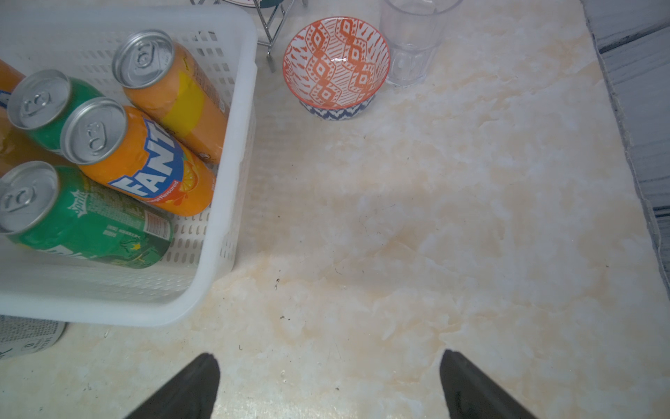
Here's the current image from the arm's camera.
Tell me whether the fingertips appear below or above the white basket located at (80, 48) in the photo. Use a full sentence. The fingertips appear below the white basket located at (80, 48) in the photo.
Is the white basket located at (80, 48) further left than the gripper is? yes
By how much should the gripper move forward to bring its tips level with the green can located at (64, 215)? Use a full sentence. Projected onto the approach axis, the distance from the fingertips to the green can located at (64, 215) comes to 8.6 cm.
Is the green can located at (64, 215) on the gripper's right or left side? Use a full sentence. Relative to the gripper, the green can located at (64, 215) is on the left.
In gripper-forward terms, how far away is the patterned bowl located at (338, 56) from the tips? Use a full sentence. The axial distance from the jaws to the patterned bowl located at (338, 56) is 28.3 cm.
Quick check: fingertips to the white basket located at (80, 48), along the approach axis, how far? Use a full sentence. Depth-wise, along the approach, the white basket located at (80, 48) lies in front of the fingers by 24.7 cm.
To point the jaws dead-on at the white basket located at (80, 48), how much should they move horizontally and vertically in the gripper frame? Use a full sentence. The alignment correction needed for the white basket located at (80, 48) in the gripper frame is 28.1 cm left and 13.0 cm up.
